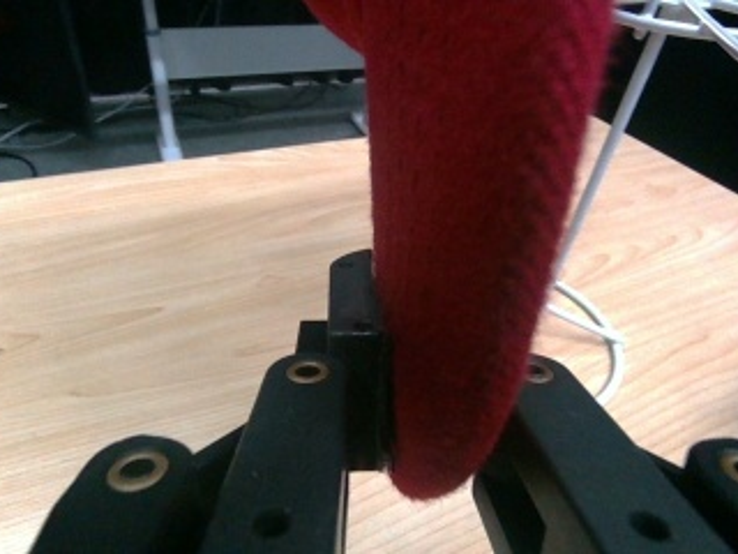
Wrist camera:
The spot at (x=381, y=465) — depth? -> Somewhere near 8.6 cm.
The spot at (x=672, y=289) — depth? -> Somewhere near 39.4 cm.
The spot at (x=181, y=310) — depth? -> Somewhere near 31.6 cm.
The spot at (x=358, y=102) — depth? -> Somewhere near 208.7 cm.
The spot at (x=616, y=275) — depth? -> Somewhere near 39.8 cm.
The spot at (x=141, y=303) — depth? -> Somewhere near 31.6 cm.
